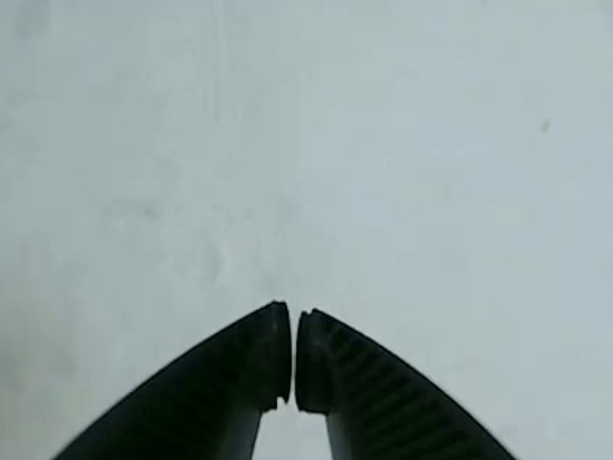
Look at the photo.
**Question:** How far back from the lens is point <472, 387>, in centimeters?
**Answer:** 27.1 centimeters

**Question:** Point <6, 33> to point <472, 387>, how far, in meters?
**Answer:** 0.249 meters

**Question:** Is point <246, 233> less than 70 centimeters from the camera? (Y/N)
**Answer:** Y

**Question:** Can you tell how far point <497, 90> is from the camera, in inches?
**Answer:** 12.4 inches

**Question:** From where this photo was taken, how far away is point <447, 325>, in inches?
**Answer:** 10.9 inches

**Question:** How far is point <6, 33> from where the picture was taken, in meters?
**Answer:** 0.295 meters

